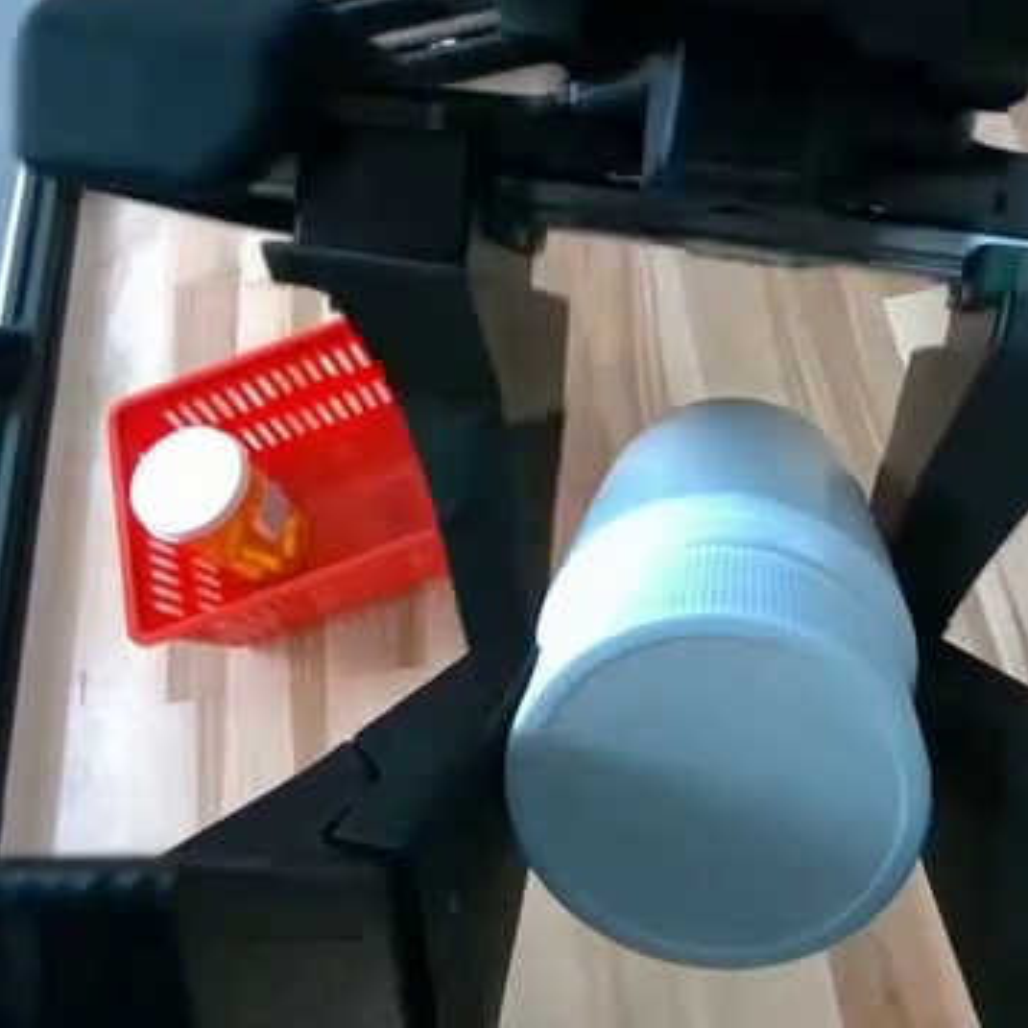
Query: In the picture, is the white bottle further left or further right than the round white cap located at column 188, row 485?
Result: right
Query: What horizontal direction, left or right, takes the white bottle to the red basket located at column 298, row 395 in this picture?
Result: left
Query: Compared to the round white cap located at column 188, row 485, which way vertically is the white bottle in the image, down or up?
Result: down
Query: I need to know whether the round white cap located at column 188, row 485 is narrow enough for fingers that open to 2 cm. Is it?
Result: no
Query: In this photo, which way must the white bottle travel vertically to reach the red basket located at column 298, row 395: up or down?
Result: up
